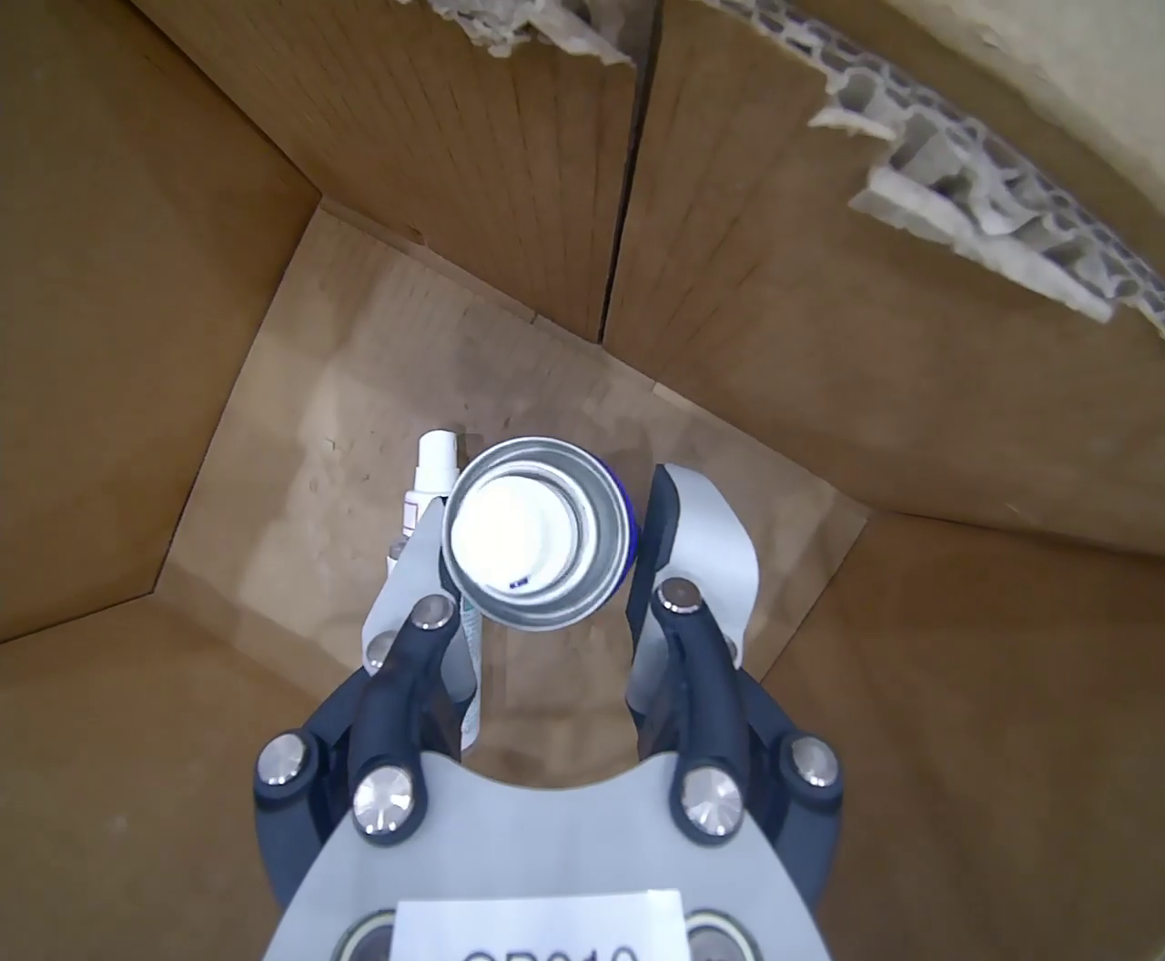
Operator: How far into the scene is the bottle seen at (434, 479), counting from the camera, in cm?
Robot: Approx. 17.5cm.
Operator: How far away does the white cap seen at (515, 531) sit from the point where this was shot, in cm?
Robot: Approx. 8.7cm.
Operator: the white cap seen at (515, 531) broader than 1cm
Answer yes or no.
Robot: Yes.
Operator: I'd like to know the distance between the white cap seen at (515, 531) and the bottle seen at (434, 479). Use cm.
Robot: Approx. 9.9cm.
